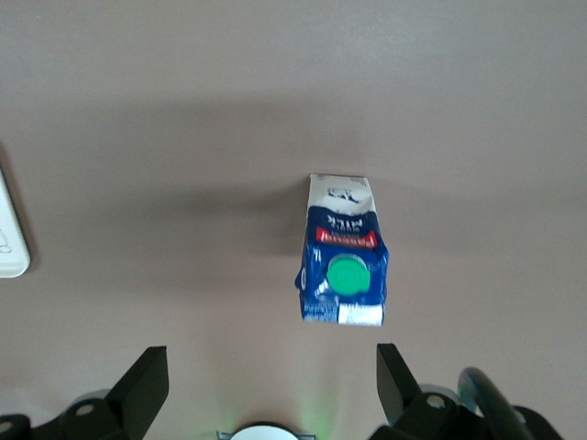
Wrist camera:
[request] i need the depth for the surface at x=147, y=77
I need it in metres.
[reply] Approximately 0.426 metres.
[request] Using depth, how far is the surface at x=525, y=101 from the surface at x=424, y=301? I need it in metres.
[reply] Approximately 0.301 metres.
[request] how far the surface at x=147, y=77 from the surface at x=171, y=235
I need it in metres.
[reply] Approximately 0.210 metres.
[request] What's the distance to the surface at x=424, y=301 from the camera position? I need it in metres.
[reply] Approximately 0.538 metres.
[request] Which of the surface at x=525, y=101 or the surface at x=514, y=280 is the shorter distance from the camera?
[reply] The surface at x=525, y=101.
